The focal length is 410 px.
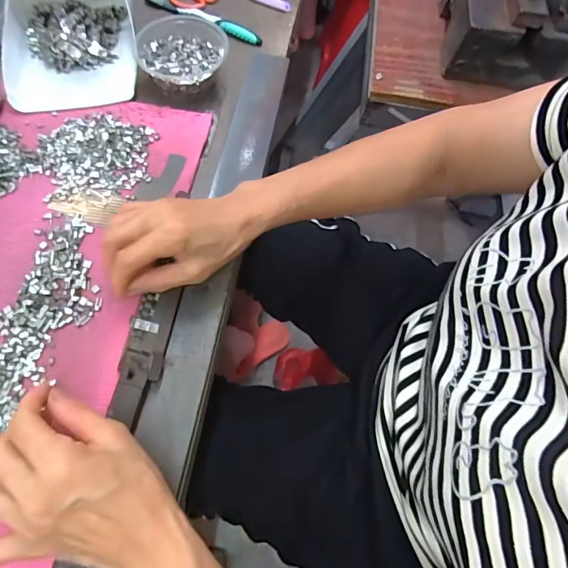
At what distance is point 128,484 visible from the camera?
0.262m

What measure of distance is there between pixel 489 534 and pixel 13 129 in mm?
522

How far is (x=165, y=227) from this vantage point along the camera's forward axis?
0.297 m

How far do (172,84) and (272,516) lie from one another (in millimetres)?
478

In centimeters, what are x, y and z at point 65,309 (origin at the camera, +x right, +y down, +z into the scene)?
(-19.1, 2.1, 34.4)

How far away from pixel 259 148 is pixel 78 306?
9.76 inches

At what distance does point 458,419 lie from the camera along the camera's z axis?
285 mm

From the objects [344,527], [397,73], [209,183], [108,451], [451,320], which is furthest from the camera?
[397,73]

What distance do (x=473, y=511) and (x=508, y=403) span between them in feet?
0.197

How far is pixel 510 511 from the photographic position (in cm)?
24.1

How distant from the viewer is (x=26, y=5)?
0.435 meters

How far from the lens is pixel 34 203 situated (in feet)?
1.237

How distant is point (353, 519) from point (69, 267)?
37.7cm

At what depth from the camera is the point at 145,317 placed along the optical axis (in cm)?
34.7

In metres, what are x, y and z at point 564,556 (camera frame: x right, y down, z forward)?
(0.115, 0.111, 0.215)

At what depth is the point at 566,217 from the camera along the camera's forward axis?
0.266 metres

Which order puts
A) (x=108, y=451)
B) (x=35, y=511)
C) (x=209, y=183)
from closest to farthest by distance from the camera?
(x=35, y=511) → (x=108, y=451) → (x=209, y=183)

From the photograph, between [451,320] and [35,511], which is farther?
[451,320]

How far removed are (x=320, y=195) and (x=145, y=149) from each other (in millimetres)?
197

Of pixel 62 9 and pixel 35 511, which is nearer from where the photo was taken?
pixel 35 511

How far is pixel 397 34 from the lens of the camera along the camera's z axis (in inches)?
23.40

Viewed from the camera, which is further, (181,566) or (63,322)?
(63,322)

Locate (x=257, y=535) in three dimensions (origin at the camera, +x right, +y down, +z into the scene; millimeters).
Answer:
(-35, 269, 504)
